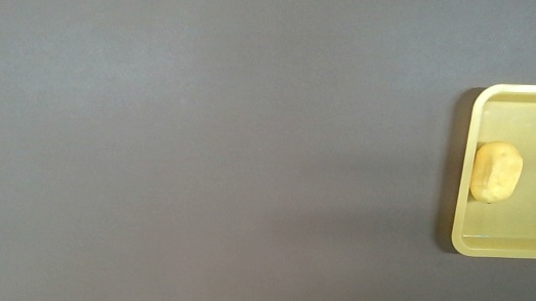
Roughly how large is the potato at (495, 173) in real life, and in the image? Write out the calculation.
Physical size ≈ 8.9 cm
Edges: (490, 202), (502, 142)
Apparent size = √((502 - 490)² + (202 - 142)²) = 61 px
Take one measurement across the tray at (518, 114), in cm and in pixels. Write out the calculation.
Physical size ≈ 26.3 cm
Edges: (504, 84), (504, 256)
Apparent size = 256 - 84 = 172 px
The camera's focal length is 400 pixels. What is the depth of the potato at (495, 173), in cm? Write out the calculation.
Distance from the camera = focal length × physical size / apparent size = 400 × 8.9 / 61 = 58.4 cm
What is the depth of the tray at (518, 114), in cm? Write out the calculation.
Distance from the camera = focal length × physical size / apparent size = 400 × 26.3 / 172 = 61.2 cm
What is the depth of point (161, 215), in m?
0.64
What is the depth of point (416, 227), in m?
0.63
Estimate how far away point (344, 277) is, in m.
0.65
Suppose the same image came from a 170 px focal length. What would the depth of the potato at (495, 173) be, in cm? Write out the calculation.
Distance from the camera = focal length × physical size / apparent size = 170 × 8.9 / 61 = 24.8 cm
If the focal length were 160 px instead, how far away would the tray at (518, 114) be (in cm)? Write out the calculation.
Distance from the camera = focal length × physical size / apparent size = 160 × 26.3 / 172 = 24.5 cm
